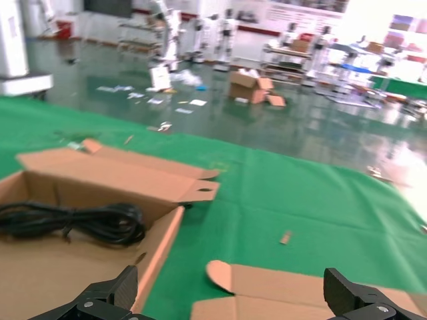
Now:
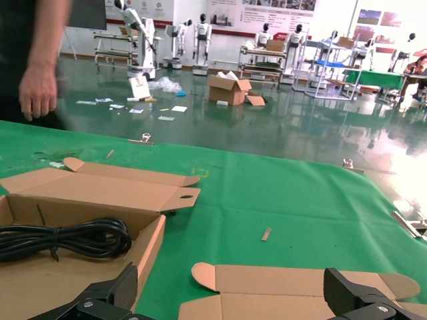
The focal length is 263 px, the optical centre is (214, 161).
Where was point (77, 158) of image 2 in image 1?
[96, 141]
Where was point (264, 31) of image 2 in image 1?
[290, 31]
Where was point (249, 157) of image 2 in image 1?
[270, 155]
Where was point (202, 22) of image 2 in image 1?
[228, 17]
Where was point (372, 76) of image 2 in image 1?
[399, 84]
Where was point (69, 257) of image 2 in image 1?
[81, 239]
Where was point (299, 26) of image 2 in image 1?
[327, 27]
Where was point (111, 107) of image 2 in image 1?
[130, 95]
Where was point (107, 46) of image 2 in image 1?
[131, 35]
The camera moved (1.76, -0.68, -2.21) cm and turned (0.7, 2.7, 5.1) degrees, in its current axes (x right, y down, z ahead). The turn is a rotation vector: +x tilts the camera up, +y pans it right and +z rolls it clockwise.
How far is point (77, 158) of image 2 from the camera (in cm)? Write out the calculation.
In image 1: (96, 141)
Lens distortion: small
Corrected for the turn = (96, 141) rotated by (-0.7, -2.7, -5.1) degrees = (80, 155)
Parallax in x = 80 - 77 = 3 px, too small to triangulate
Estimated depth: about 62.4 cm
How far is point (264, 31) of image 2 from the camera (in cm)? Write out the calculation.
In image 1: (290, 31)
Lens distortion: small
Corrected for the turn = (290, 31) rotated by (-0.7, -2.7, -5.1) degrees = (265, 31)
Parallax in x = 265 - 264 = 1 px, too small to triangulate
Estimated depth: about 533.9 cm
